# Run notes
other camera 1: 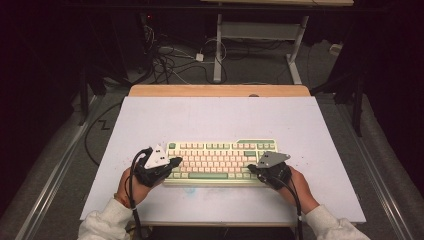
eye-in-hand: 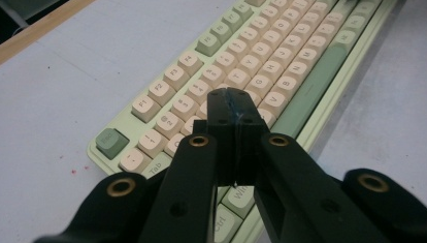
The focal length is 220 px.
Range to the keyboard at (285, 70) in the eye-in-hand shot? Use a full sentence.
Looking through the camera, the keyboard at (285, 70) in the eye-in-hand shot is about 0.192 metres away.
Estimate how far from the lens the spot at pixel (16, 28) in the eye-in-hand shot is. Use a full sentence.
The spot at pixel (16, 28) in the eye-in-hand shot is at a depth of 1.259 metres.
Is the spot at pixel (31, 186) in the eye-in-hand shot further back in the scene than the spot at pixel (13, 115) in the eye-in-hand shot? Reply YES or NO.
NO
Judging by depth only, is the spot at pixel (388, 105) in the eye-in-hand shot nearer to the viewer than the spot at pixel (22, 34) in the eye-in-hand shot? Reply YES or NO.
YES
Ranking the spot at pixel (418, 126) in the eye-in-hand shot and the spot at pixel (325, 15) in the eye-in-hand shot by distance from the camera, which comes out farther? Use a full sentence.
Of the pair the spot at pixel (418, 126) in the eye-in-hand shot and the spot at pixel (325, 15) in the eye-in-hand shot, the one farther out is the spot at pixel (325, 15) in the eye-in-hand shot.
